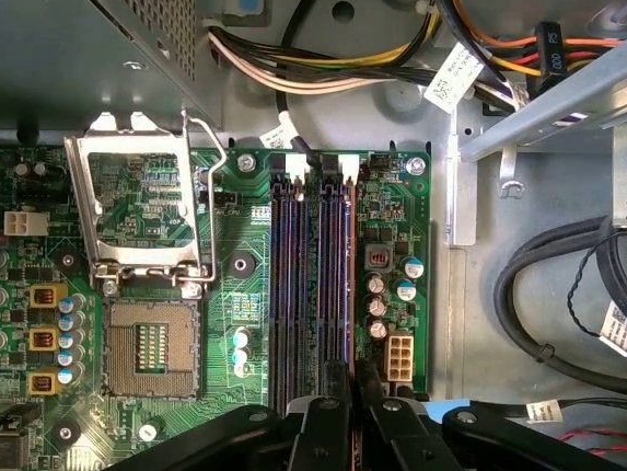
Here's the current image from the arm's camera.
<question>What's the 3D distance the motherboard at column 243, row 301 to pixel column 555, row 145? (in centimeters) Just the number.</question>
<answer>14.2</answer>
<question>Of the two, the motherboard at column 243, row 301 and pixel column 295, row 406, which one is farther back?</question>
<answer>motherboard at column 243, row 301</answer>
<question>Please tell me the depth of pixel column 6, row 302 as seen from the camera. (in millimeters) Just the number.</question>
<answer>188</answer>
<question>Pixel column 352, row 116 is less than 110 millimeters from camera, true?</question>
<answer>No</answer>
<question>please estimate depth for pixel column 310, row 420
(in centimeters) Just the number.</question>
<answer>10.7</answer>
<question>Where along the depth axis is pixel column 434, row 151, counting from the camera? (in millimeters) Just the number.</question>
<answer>194</answer>
